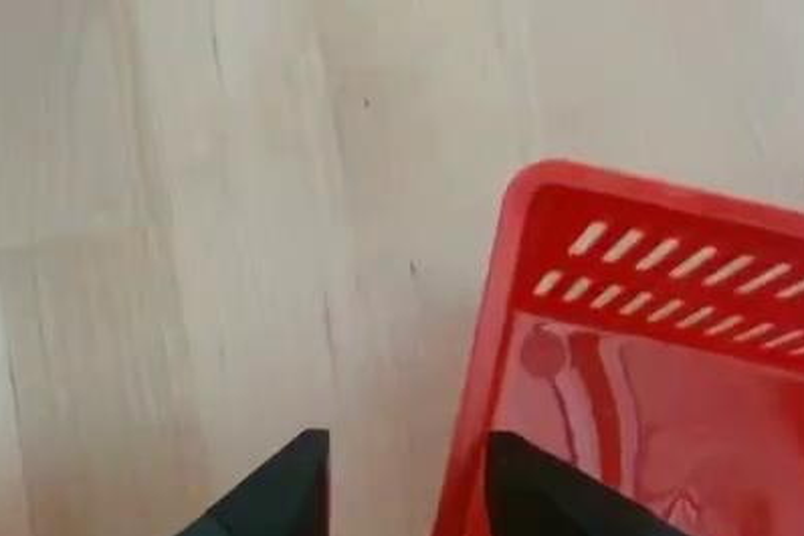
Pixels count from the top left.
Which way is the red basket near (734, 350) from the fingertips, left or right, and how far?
Probably 3.4 inches right.

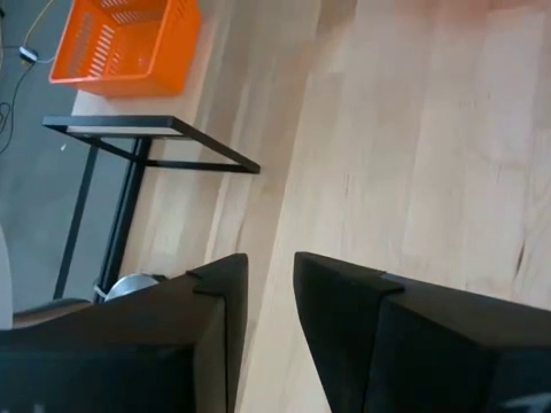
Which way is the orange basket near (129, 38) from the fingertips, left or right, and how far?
Probably 5.1 inches left.

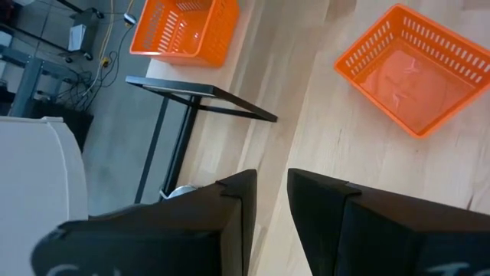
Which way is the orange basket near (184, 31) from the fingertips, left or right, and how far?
Probably 4.4 inches left.

